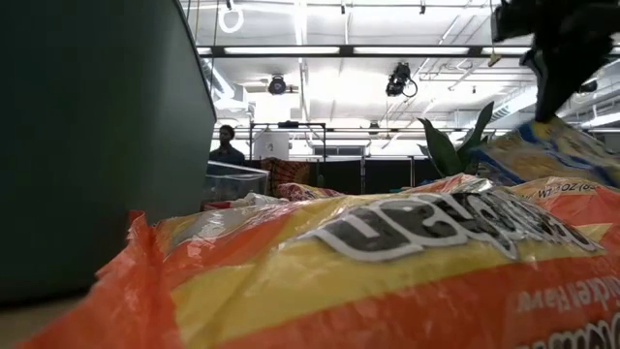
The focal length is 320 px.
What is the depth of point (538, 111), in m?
0.369
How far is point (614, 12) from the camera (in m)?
0.263
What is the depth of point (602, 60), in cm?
31.4
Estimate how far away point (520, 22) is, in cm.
34.5
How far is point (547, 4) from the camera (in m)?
0.326
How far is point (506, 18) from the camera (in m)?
0.346
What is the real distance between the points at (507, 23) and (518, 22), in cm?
1.1
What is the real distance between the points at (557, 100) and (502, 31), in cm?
9.8
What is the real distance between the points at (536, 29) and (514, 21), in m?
0.041
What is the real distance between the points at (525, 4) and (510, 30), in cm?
2.9
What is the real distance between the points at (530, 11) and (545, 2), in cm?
2.0
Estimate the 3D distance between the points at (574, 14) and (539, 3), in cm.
6.3
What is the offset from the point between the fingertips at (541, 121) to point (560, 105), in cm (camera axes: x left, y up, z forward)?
-0.9, 1.6, -1.7
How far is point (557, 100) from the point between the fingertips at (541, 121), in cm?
2.8
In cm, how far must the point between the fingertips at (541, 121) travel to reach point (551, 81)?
4.6
